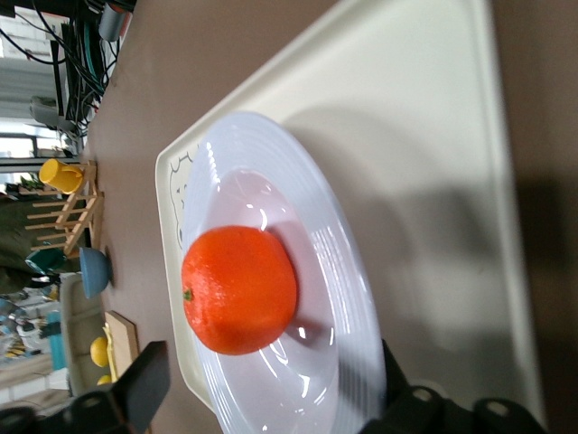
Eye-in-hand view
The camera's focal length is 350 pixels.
The width of the orange at pixel <239, 284> is 0.06 m.
Measured from the camera, the blue bowl at pixel <95, 264> is 0.87 m away.
The segment joining the blue bowl at pixel <95, 264> and the orange at pixel <239, 284> has a length of 0.85 m.
